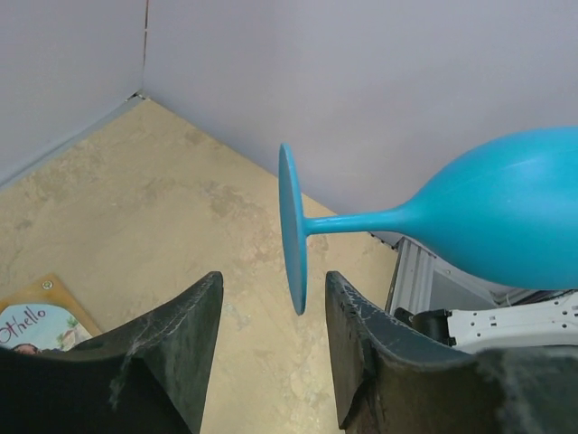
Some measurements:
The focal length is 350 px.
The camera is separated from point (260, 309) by 630 millimetres.
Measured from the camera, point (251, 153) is 853 millimetres away.
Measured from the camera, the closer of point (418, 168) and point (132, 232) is point (132, 232).
